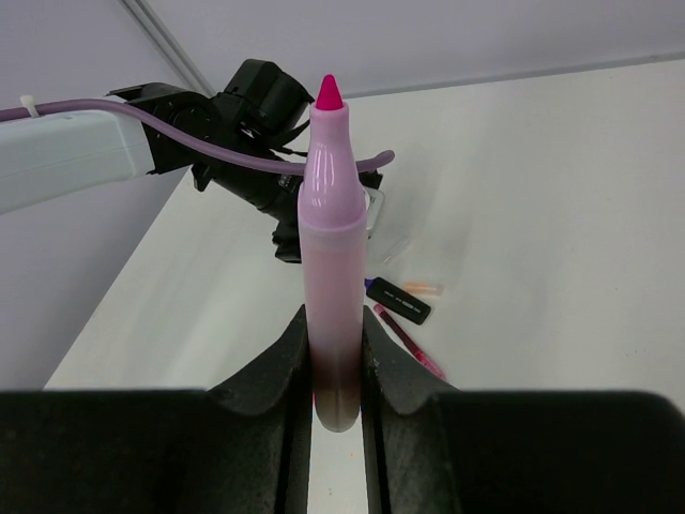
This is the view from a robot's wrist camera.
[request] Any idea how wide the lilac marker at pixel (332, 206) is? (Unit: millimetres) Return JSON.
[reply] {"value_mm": 14}
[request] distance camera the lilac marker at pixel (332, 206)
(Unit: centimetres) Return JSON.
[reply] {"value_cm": 8.2}
